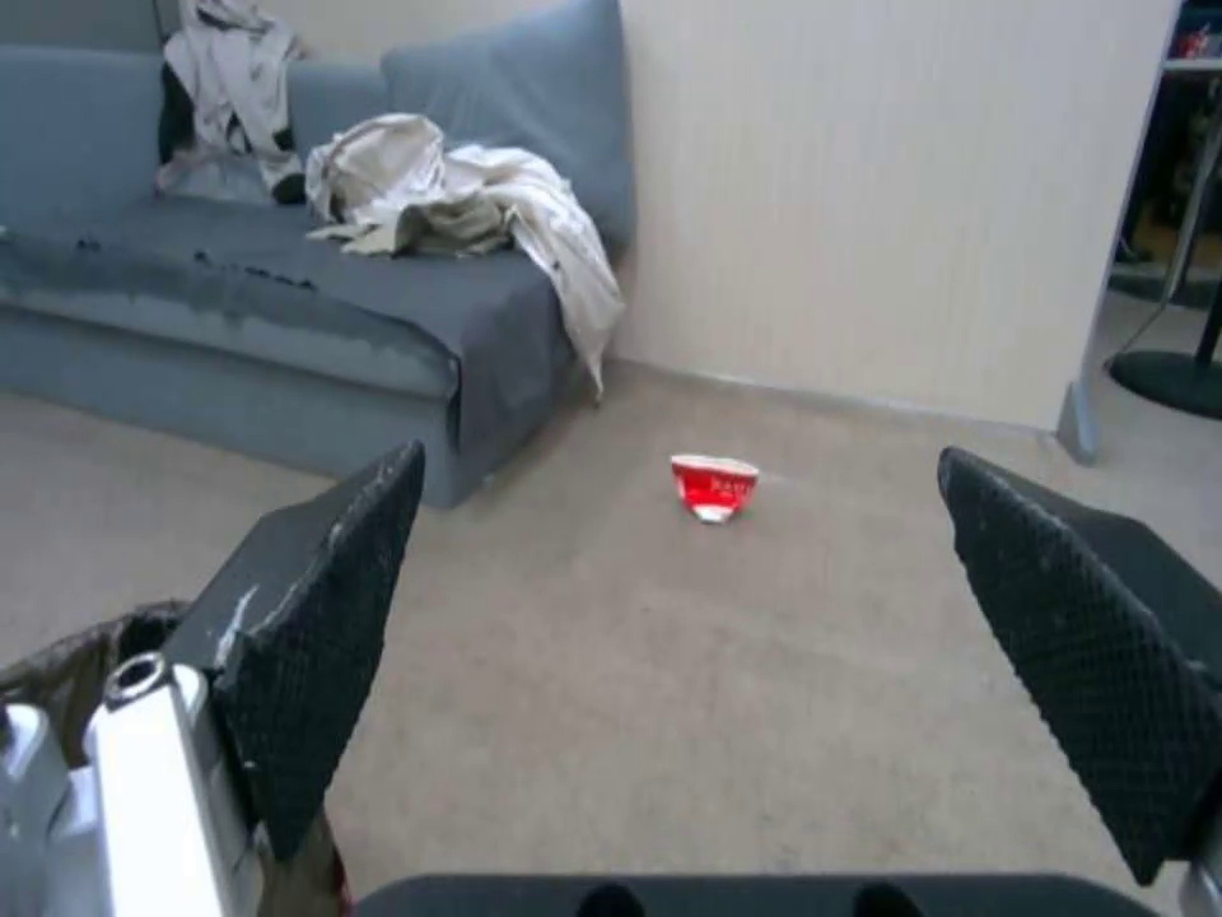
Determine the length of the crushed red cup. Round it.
0.14 m

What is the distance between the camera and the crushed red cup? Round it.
1.13 m

